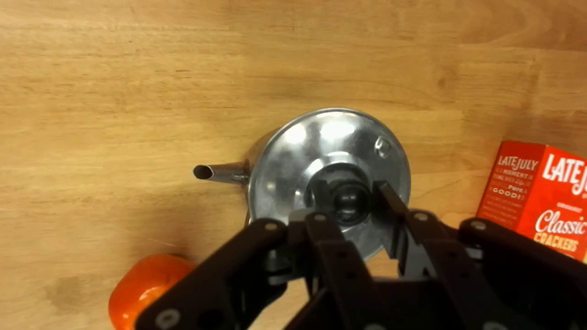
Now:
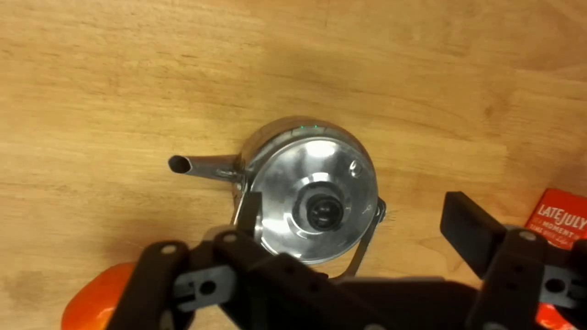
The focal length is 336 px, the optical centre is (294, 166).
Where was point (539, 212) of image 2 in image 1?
[499, 163]
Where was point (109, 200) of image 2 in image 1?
[130, 205]
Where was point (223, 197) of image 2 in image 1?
[227, 188]
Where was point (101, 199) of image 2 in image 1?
[122, 204]
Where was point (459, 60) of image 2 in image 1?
[409, 43]
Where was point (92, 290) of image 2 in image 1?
[131, 277]
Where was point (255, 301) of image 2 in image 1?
on the gripper
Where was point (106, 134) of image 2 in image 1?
[120, 147]
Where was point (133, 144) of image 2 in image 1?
[144, 152]
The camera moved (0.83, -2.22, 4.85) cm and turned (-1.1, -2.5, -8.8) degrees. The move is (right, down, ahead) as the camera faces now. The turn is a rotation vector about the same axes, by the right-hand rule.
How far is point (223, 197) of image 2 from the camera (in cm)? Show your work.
In image 1: (227, 188)
Lens distortion: small
With the camera's turn undone = (227, 188) rotated by (1.1, 2.5, 8.8) degrees = (240, 172)
Shift in y = 172 - 197 = -25 px
Pixels from centre = 172 - 166 = 6 px
Depth = (focal length · move down - pixels from centre · move ahead) / shift = (336 · (-2.22) - 6 · 4.85) / (-25) = (-745.92 - 29.1) / (-25) = -775.02 / (-25) = 31.0 cm
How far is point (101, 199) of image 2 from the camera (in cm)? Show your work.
In image 1: (122, 204)
Lens distortion: small
With the camera's turn undone = (122, 204) rotated by (1.1, 2.5, 8.8) degrees = (137, 172)
Shift in x = 137 - 101 = 36 px
Pixels from centre = 137 - 294 = -157 px
Depth = (focal length · move right - pixels from centre · move ahead) / shift = (336 · 0.83 - (-157) · 4.85) / 36 = (278.88 - (-761.45)) / 36 = 1040.33 / 36 = 28.9 cm
